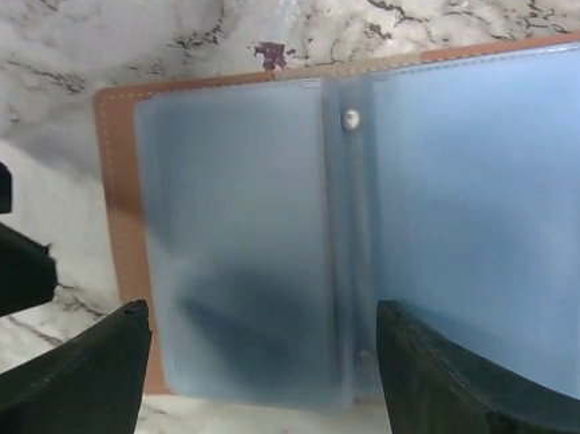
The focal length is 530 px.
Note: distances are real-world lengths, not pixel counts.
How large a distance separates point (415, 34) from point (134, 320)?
0.107 meters

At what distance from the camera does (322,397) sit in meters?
0.160

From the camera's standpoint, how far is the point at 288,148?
0.152 meters

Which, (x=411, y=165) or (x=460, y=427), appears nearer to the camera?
(x=460, y=427)

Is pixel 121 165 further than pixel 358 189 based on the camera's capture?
Yes

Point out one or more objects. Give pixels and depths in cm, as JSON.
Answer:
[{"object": "card holder", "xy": [385, 209], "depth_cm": 14.6}]

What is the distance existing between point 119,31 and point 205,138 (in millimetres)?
48

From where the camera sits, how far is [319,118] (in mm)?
149

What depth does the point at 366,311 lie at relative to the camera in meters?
0.153

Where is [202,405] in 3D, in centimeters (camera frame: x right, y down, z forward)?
(-3.1, 6.8, 18.4)

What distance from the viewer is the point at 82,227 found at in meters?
0.186

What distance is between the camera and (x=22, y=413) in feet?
0.247

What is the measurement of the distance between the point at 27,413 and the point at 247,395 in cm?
9.9

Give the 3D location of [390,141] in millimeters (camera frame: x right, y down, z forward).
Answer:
(27, -20, 144)

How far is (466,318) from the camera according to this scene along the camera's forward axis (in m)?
0.141

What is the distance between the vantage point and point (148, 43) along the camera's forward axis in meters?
0.168
